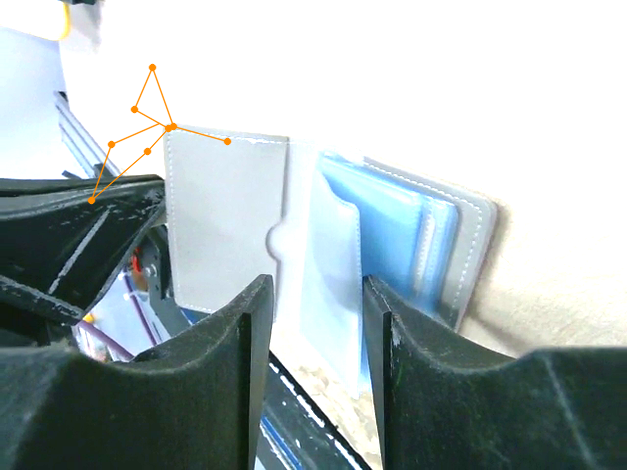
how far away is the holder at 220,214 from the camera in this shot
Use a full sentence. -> From the lens, the holder at 220,214 is about 18.6 cm away.
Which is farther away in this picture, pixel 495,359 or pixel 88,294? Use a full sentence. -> Comparing pixel 88,294 and pixel 495,359, the more distant object is pixel 88,294.
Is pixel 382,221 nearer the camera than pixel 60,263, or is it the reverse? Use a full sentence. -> Pixel 382,221 and pixel 60,263 differ in depth, and the closer of them is pixel 382,221.
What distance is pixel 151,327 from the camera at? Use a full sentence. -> The distance from the camera to pixel 151,327 is 47.7 cm.
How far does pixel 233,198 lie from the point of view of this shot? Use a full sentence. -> The distance from the camera to pixel 233,198 is 18.2 cm.
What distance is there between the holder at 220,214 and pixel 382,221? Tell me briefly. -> Straight-line distance, the holder at 220,214 to pixel 382,221: 8.2 cm.
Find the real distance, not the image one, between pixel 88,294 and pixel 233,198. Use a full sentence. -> The 3D distance between pixel 88,294 and pixel 233,198 comes to 9.5 cm.
